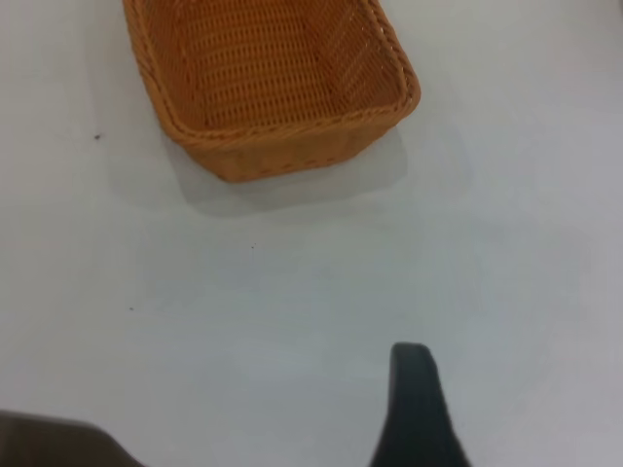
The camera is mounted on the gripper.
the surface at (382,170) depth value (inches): 20.6
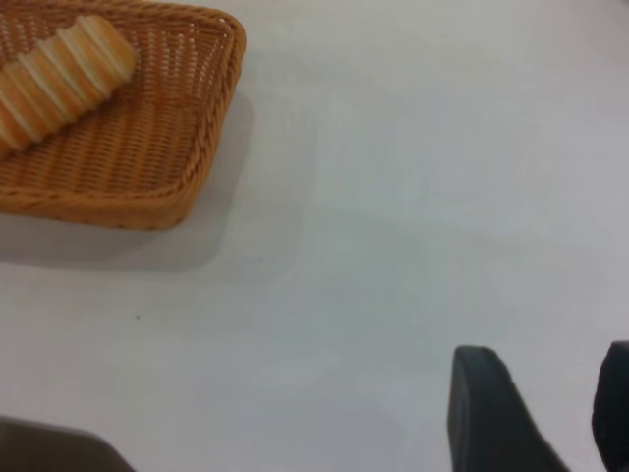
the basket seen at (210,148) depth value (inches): 16.3
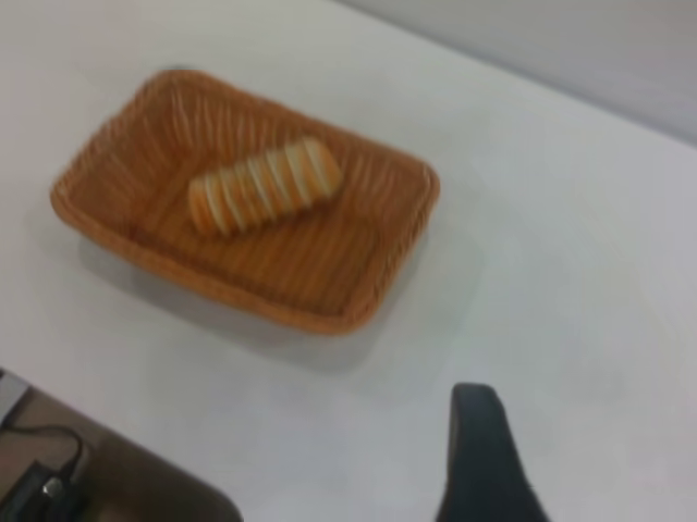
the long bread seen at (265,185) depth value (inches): 23.7
